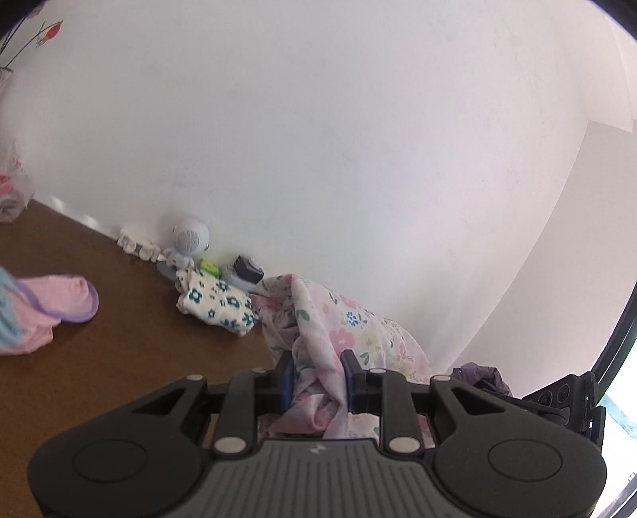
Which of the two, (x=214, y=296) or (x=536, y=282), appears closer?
(x=214, y=296)

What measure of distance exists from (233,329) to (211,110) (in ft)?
1.476

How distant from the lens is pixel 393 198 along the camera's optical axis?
76.9cm

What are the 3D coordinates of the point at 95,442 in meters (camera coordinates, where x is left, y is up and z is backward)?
(0.052, -0.036, -0.047)

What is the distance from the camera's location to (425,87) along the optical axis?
628 mm

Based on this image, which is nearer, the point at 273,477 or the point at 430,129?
the point at 273,477

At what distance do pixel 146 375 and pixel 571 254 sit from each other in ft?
5.209

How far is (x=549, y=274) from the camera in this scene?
108.2 centimetres

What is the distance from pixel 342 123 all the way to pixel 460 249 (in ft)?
2.042

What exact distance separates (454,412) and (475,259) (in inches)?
44.19

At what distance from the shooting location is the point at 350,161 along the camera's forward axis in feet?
2.212

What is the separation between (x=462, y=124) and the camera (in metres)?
0.722

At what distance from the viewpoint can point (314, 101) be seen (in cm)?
57.0

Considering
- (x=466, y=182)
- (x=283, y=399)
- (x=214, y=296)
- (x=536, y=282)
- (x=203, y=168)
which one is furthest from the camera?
(x=536, y=282)

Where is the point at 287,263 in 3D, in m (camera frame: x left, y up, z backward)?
(0.080, 0.062, -0.749)

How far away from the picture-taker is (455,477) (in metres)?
0.044

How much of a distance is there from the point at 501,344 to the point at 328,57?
132.9cm

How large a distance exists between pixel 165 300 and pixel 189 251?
124 mm

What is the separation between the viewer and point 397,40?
0.534 meters

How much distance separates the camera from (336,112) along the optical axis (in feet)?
1.970

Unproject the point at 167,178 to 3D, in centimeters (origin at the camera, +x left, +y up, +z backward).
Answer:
(32.3, 23.4, -54.1)

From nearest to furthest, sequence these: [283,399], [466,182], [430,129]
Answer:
[283,399]
[430,129]
[466,182]

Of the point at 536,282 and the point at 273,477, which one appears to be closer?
the point at 273,477
